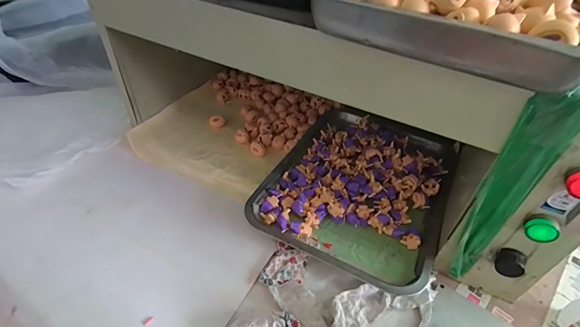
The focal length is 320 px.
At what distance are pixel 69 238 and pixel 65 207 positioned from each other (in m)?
0.06

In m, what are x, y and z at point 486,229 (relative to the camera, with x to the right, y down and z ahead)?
(0.219, 0.074, 0.358)

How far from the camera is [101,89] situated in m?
0.71

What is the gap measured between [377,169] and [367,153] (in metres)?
0.04

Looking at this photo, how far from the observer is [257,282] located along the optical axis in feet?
1.36

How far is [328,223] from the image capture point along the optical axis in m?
0.48

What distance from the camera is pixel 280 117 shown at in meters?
0.64

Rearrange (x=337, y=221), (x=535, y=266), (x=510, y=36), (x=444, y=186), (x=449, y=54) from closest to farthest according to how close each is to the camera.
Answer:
1. (x=510, y=36)
2. (x=449, y=54)
3. (x=535, y=266)
4. (x=337, y=221)
5. (x=444, y=186)

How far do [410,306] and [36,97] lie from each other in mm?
795

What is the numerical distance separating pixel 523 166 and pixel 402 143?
27.2 centimetres

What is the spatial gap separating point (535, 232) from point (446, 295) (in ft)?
0.46

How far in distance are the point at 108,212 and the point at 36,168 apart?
0.499 ft

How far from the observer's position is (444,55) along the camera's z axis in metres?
0.26

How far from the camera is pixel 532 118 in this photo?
0.27 metres

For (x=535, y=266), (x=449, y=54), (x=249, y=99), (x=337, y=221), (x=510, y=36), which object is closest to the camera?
(x=510, y=36)

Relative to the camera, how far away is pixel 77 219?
0.48 meters

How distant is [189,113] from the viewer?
2.196 ft

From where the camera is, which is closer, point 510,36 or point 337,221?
point 510,36

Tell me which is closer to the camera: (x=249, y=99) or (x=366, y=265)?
(x=366, y=265)

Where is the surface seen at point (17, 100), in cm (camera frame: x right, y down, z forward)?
(-56.2, -13.0, 66.2)

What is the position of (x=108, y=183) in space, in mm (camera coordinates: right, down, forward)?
(-299, 32, 529)

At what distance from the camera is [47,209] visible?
493mm

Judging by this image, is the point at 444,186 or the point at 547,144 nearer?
the point at 547,144
